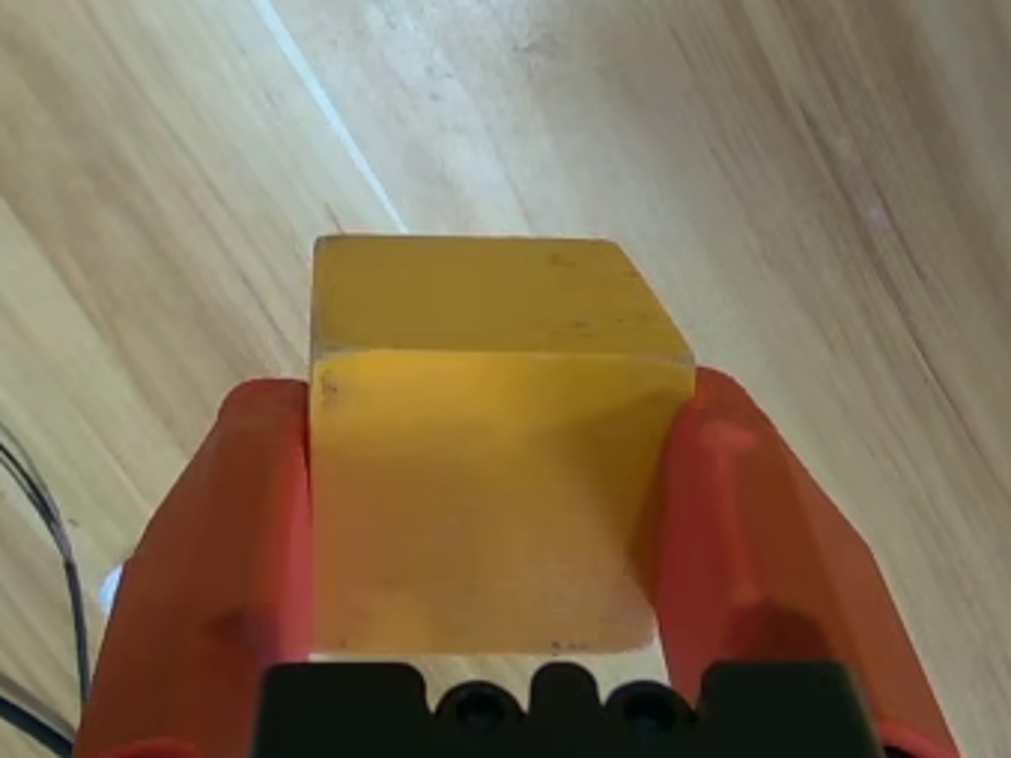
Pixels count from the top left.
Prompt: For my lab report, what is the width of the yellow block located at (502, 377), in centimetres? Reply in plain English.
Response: The true width of the yellow block located at (502, 377) is 3.9 centimetres.

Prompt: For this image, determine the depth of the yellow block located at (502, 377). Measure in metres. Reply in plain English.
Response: The camera is separated from the yellow block located at (502, 377) by 0.125 metres.

